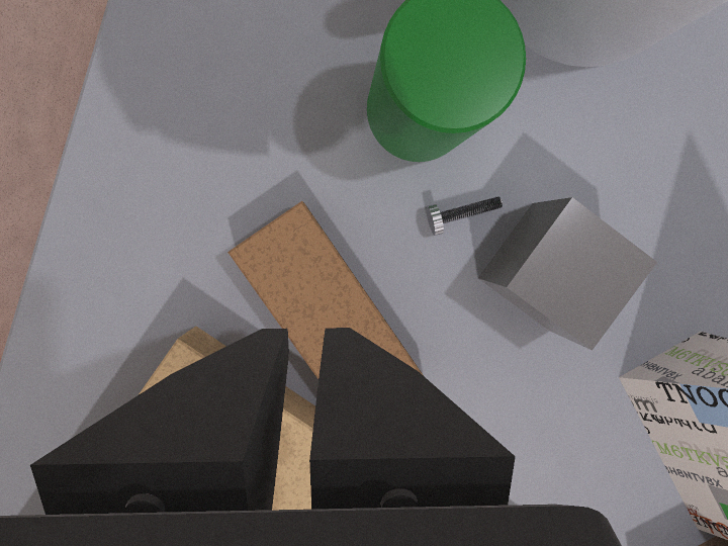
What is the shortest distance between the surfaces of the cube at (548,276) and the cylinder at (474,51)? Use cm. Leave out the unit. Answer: 3.9
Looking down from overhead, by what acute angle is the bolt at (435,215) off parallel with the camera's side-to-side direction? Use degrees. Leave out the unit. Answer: 15
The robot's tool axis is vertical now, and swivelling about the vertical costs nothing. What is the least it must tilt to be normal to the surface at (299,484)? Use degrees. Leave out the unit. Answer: 0
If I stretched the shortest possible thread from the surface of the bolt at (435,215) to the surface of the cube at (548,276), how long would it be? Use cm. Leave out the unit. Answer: 1.1
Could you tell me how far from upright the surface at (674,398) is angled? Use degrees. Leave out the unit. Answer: 20
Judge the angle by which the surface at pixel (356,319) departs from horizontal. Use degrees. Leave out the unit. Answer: 0
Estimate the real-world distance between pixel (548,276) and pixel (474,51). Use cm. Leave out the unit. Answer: 7.9
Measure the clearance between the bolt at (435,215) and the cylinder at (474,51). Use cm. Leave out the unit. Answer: 1.7
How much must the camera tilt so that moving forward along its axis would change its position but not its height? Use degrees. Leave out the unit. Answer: 85
